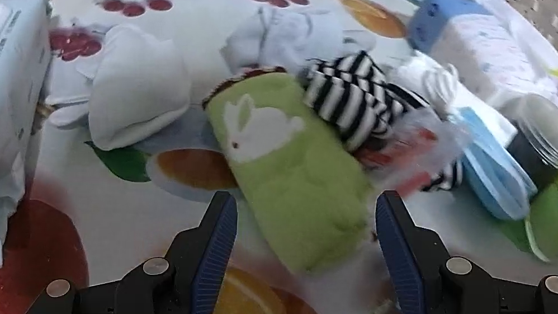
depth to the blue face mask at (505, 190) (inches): 7.0
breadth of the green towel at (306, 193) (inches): 2.1
